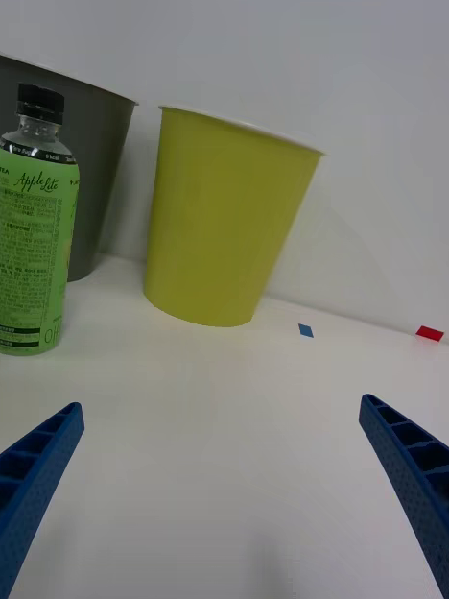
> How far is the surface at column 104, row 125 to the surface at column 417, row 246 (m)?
0.49 m.
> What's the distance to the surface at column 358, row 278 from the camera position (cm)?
62 cm.
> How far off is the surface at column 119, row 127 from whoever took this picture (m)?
0.43 m.
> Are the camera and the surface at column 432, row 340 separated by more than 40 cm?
Yes.
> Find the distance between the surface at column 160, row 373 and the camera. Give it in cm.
35 cm.
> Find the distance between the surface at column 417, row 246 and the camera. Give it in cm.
59 cm.
